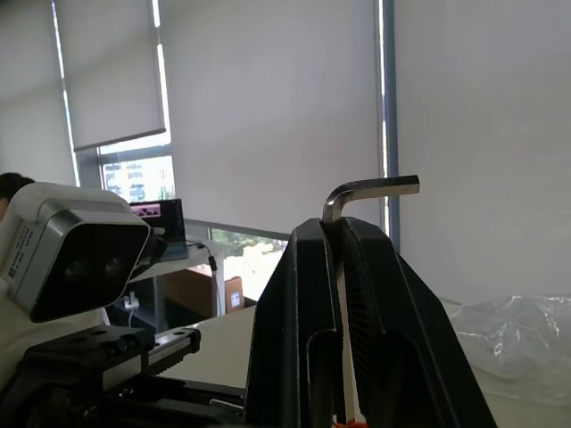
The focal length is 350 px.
Query: Does the gap between the lens and the spot at pixel x=380, y=130 exceed 20 in? (yes/no)
Result: yes
Query: Tell me how far it is between the loose hex key located at x=370, y=187 and the spot at pixel x=494, y=360. Use inches. Answer in a sentence.
Result: The real-world distance between the loose hex key located at x=370, y=187 and the spot at pixel x=494, y=360 is approximately 18.2 in.
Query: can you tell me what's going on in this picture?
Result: a black two-fingered gripper is holding a bent metal hex key upright in a room with big pale window blinds, with a white and black camera-like device on the left and some clear plastic on the right.
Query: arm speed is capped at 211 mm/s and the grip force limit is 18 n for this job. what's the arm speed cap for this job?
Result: the arm speed is capped at 211 mm/s.
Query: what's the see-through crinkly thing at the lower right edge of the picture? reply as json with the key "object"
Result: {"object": "clear plastic sheet or bag"}
